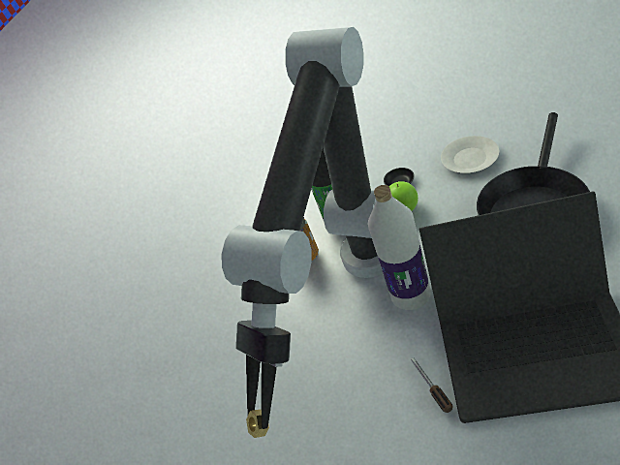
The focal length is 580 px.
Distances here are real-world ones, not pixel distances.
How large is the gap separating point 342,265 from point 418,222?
21.6 centimetres

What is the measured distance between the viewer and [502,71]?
1728 mm

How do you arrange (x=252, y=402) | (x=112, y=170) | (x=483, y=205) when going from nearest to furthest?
1. (x=252, y=402)
2. (x=483, y=205)
3. (x=112, y=170)

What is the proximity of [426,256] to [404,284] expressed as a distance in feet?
0.25

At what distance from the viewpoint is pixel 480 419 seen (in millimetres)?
1024

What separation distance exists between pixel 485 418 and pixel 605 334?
273 millimetres

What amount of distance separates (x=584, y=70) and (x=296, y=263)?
3.793 ft

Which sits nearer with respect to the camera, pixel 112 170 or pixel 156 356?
pixel 156 356

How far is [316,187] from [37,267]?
0.93m

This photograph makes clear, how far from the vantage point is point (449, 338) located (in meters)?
1.15

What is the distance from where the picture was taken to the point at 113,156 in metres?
2.05

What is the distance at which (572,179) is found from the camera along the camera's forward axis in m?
1.31

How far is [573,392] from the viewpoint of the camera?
100.4cm

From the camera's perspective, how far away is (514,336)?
3.635ft

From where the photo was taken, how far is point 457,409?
104.5 centimetres

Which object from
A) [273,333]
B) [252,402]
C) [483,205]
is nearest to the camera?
[273,333]

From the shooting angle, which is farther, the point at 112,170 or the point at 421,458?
the point at 112,170

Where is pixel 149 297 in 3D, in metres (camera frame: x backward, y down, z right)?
(-1.497, 0.169, -0.415)

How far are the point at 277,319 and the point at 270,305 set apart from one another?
38.0cm

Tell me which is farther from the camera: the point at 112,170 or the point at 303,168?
the point at 112,170

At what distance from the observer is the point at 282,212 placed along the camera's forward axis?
37.33 inches

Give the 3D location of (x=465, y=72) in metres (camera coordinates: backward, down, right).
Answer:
(-1.780, -0.493, 0.478)

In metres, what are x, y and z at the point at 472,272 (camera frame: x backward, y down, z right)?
(-1.143, 0.079, 0.321)
